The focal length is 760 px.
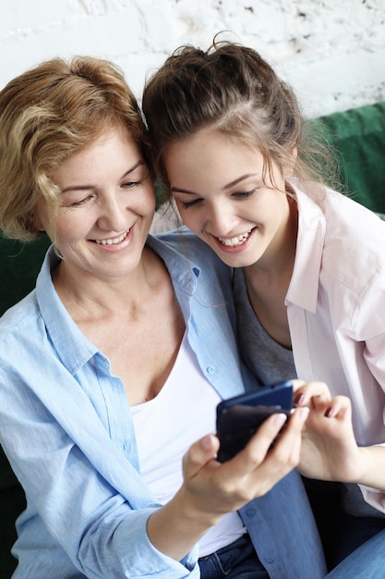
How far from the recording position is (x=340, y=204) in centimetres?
134

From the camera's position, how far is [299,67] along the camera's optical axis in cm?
201

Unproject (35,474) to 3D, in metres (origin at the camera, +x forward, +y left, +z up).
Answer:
(1.28, 0.27, -0.31)

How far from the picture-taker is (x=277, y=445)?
0.95 m

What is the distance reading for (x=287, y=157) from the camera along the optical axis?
128 centimetres

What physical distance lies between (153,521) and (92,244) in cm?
47

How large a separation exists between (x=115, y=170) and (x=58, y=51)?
678 mm

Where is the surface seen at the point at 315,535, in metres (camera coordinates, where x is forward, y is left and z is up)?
(1.44, -0.23, -0.47)

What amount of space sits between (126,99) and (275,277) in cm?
43

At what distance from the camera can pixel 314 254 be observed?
131cm

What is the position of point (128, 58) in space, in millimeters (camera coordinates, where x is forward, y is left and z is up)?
(1853, 155, 562)

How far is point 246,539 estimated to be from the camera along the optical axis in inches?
57.1

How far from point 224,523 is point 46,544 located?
34 cm

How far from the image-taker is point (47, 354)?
1309 millimetres

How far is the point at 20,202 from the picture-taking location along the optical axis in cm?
129

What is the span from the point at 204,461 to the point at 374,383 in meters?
0.46

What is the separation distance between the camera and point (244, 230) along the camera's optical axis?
1268 mm

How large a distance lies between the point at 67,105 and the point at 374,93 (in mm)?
1147
